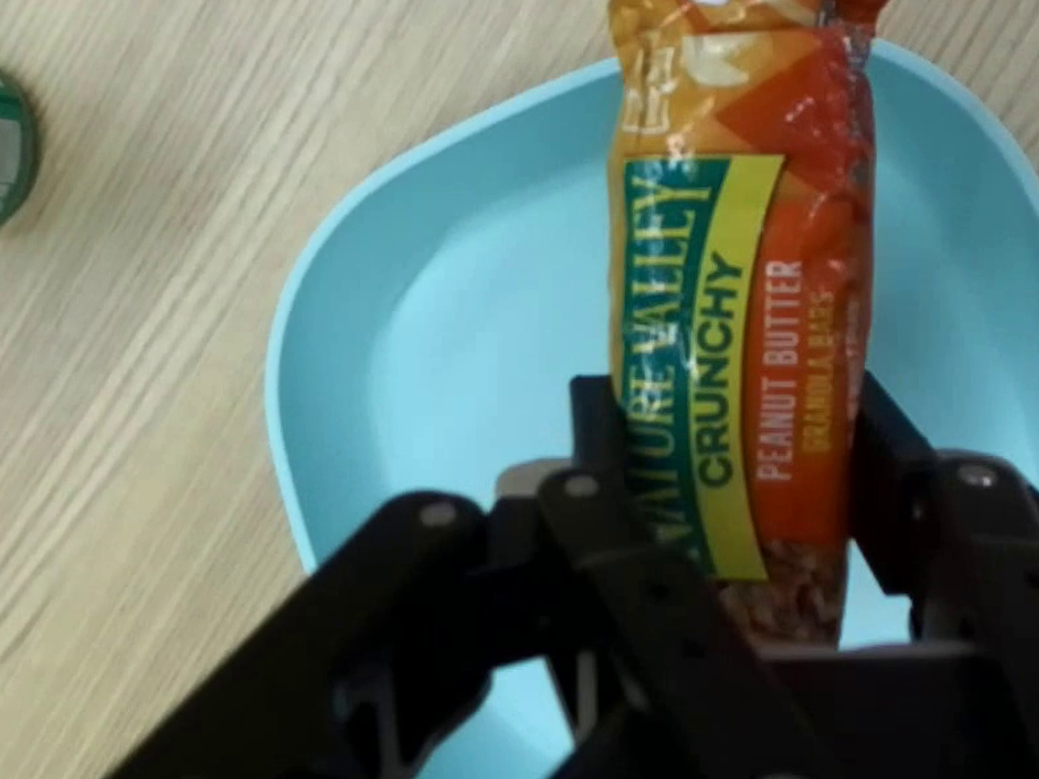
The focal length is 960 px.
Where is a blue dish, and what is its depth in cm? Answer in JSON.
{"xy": [474, 303], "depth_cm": 25.3}
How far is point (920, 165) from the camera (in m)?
0.216
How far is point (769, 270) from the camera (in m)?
0.137
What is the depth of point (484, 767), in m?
0.242
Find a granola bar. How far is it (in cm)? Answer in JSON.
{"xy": [737, 290], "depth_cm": 13.8}
